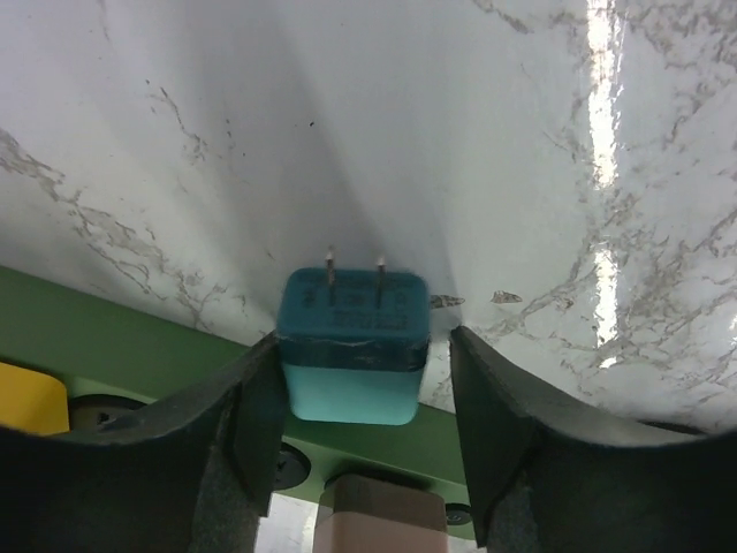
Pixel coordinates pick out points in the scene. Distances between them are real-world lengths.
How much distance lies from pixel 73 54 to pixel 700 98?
13.6 cm

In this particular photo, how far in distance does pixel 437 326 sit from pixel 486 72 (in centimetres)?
8.0

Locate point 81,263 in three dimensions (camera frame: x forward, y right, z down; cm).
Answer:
(13.8, -9.0, -0.5)

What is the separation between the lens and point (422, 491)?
0.514 ft

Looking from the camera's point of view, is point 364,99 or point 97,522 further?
point 364,99

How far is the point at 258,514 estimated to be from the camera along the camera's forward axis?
0.344ft

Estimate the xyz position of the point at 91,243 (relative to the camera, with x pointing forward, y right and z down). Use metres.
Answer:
(0.132, -0.084, -0.010)

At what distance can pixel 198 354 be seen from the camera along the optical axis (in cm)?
14.8

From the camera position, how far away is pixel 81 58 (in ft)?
0.319

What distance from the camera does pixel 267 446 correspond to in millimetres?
112

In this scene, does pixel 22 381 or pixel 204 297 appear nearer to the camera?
pixel 22 381

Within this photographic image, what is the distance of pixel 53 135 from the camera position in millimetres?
110

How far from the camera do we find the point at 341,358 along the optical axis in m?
0.121

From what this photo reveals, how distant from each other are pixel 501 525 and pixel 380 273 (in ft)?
0.230

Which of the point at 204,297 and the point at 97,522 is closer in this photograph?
the point at 97,522

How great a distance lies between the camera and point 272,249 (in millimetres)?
130

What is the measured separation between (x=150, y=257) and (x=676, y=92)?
142mm

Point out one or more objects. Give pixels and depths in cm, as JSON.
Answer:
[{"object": "desk", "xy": [461, 138], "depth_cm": 10.5}]
